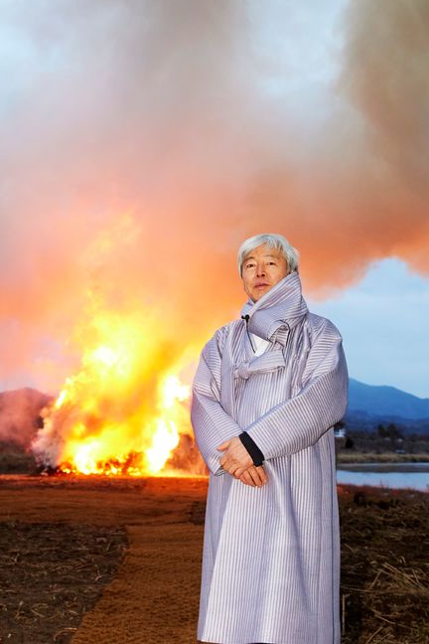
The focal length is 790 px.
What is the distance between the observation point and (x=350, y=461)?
51.9m

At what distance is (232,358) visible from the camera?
454 centimetres

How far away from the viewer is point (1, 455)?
34502mm

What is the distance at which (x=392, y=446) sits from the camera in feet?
220

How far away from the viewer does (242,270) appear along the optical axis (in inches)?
182

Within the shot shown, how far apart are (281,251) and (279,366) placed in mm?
689

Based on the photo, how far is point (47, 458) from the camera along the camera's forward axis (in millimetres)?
25056

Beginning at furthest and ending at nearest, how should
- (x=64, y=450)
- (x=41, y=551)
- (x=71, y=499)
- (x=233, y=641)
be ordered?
(x=64, y=450)
(x=71, y=499)
(x=41, y=551)
(x=233, y=641)

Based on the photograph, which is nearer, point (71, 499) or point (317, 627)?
point (317, 627)

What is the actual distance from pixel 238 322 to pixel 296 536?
131 cm

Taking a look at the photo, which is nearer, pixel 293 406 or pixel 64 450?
pixel 293 406

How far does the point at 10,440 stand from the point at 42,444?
24908 millimetres

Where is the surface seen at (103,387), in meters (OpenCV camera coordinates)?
(-3.51, 2.07, 25.09)

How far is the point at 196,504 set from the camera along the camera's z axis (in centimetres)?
1525

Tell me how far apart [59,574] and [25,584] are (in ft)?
1.91

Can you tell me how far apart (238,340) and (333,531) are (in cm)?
117

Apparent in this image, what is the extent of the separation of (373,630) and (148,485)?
1361 centimetres

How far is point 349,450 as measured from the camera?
59311 millimetres

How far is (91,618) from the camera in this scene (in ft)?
21.5

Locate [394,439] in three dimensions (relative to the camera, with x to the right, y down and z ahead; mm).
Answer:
(16025, 10495, 70767)

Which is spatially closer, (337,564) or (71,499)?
(337,564)

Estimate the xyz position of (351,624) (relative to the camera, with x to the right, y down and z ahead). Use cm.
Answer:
(112, 248, 654)

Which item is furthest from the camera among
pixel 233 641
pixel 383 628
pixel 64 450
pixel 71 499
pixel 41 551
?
pixel 64 450
